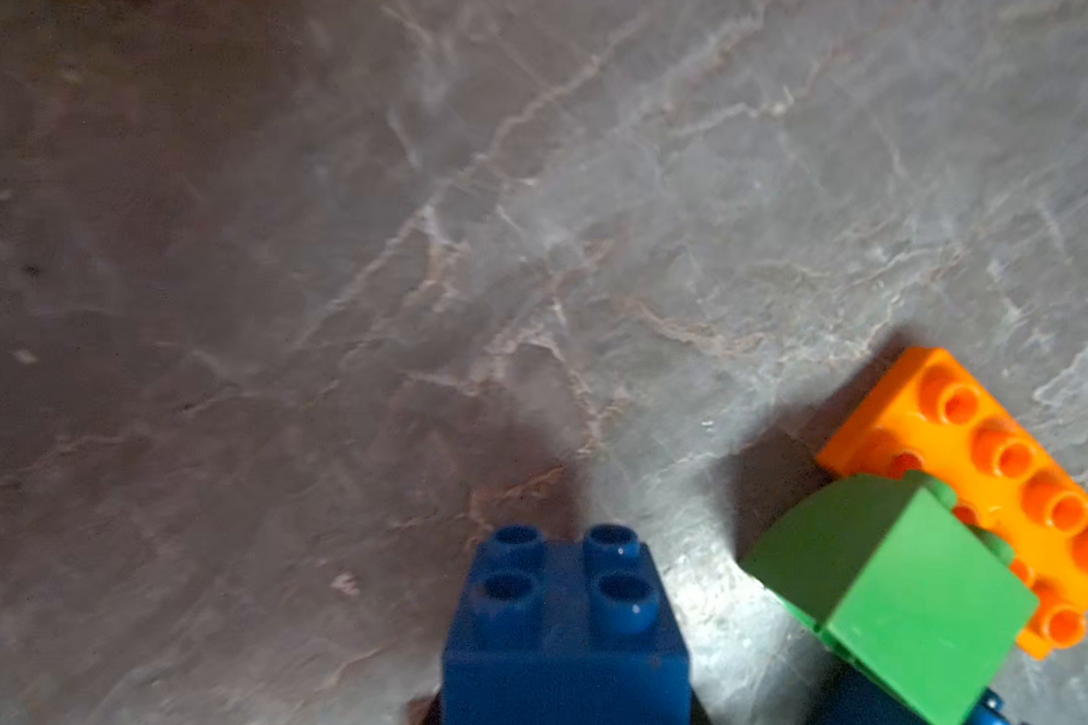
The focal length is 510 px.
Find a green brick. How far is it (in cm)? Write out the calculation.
Position in the image: (898, 582)
Edge pixels: (841, 656), (955, 519)
Size in the image = sqrt((955 - 841)^2 + (656 - 519)^2) = 178 px
Physical size ≈ 3.0 cm
Distance = focal length * physical size / size in the image = 510 * 3.0 / 178 = 8.6 cm
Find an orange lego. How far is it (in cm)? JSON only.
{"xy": [928, 423], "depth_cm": 10.3}
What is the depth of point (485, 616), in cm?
6.6
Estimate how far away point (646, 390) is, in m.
0.11
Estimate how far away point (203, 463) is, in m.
0.11
